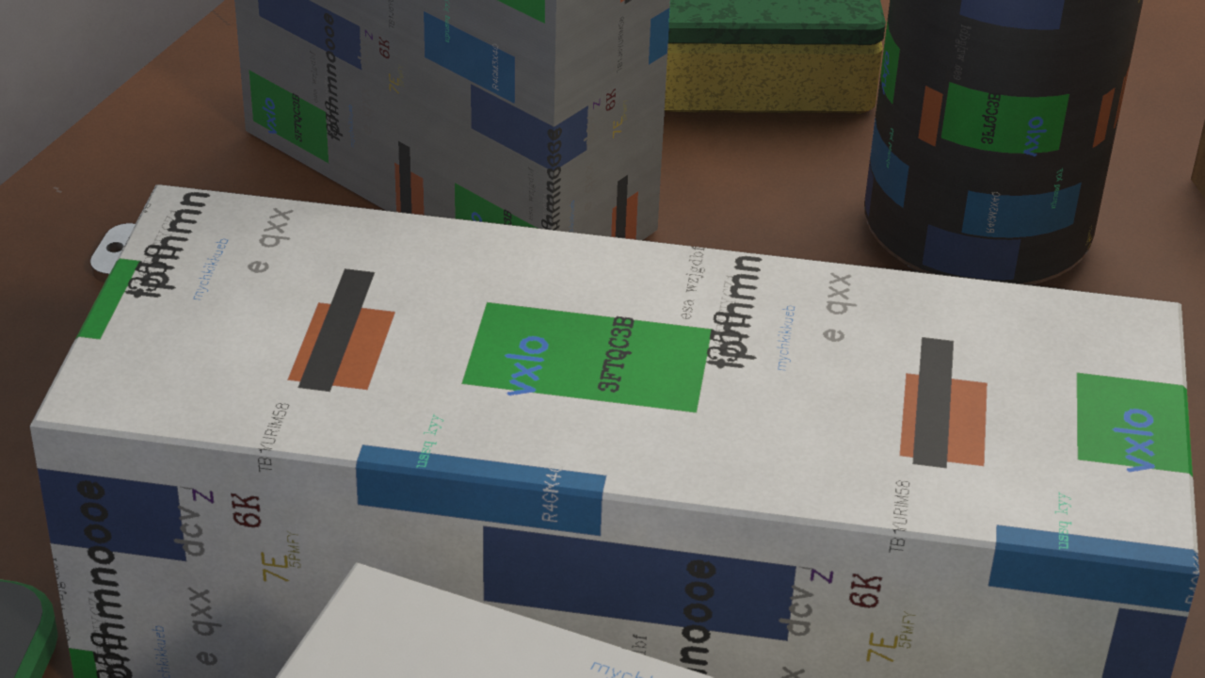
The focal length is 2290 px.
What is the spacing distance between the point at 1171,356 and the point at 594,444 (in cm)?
10.4

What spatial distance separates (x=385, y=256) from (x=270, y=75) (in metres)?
0.14

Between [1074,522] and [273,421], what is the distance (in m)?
0.13

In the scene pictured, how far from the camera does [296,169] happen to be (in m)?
0.54

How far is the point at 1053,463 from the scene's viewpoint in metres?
0.38

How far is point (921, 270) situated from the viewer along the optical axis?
513 millimetres

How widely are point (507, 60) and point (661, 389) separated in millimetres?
114

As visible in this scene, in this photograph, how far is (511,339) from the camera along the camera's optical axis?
15.60 inches

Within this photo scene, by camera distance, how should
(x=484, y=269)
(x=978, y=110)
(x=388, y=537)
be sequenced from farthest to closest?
1. (x=978, y=110)
2. (x=484, y=269)
3. (x=388, y=537)

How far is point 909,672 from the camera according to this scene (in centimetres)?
38.2

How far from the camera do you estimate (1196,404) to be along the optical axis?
488 mm

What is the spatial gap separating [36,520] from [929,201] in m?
0.20

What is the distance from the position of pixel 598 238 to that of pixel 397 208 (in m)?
0.12

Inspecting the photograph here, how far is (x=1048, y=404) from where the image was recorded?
38.7cm

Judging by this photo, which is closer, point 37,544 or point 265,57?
point 37,544

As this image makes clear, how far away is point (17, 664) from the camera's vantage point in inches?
16.17

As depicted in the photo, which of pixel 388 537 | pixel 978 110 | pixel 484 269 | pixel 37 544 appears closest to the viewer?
pixel 388 537

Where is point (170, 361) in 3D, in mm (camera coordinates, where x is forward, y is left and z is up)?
(389, 73, -4)

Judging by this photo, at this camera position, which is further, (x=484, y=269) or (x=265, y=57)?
(x=265, y=57)

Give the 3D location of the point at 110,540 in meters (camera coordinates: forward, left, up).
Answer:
(0.391, 0.084, -0.034)

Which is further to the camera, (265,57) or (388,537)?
(265,57)

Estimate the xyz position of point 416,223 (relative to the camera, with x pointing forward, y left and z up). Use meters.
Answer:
(0.421, 0.034, 0.021)

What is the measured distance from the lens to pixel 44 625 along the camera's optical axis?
1.374 ft
